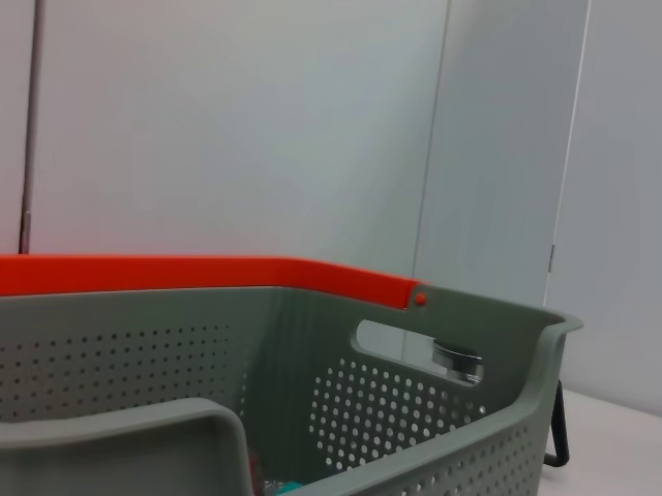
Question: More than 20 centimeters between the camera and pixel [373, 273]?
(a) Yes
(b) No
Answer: (a)

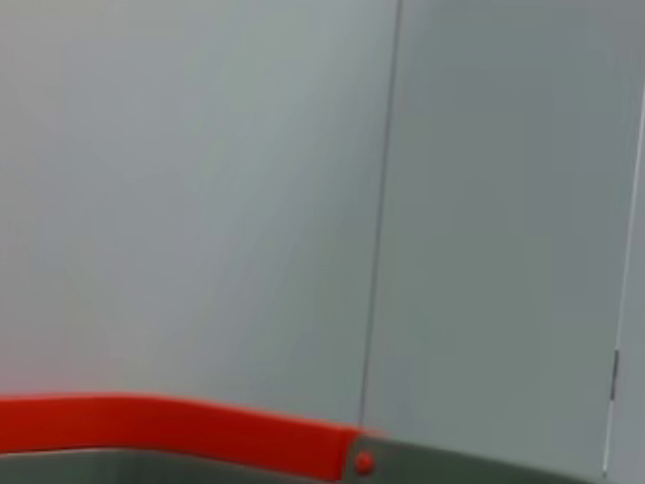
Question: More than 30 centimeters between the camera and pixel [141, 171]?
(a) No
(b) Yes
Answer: (b)

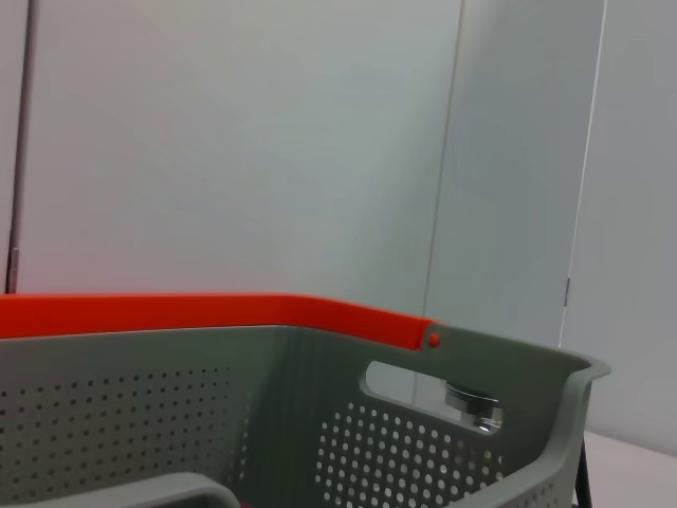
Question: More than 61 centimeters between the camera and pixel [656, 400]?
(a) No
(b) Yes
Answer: (b)

